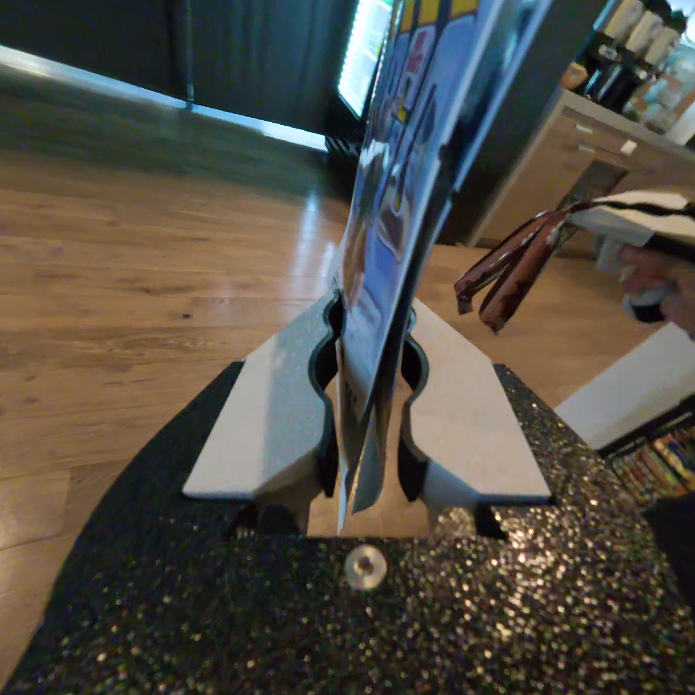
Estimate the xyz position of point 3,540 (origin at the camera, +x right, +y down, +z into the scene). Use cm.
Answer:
(-77.6, 43.2, 85.7)

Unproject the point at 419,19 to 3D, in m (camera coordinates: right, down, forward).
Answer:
(0.018, -0.081, 0.080)

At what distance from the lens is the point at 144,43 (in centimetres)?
234.8

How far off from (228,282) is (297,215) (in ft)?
2.65

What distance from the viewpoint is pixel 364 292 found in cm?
10.1

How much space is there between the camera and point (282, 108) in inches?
110.08

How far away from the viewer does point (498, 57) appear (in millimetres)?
49

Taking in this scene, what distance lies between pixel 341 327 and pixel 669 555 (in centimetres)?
31.3

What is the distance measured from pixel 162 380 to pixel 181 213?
1043mm

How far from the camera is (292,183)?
2.41m

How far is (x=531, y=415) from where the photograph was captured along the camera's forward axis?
7.8 cm

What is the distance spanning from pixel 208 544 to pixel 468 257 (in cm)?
271.2

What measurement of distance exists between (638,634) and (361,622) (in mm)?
38

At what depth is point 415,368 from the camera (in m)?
0.10

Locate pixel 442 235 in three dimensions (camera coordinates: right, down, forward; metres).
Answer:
(0.711, -0.835, 2.434)

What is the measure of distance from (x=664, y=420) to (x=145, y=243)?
1982 mm

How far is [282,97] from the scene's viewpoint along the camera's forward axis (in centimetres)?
272.9

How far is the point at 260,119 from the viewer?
2.83 metres
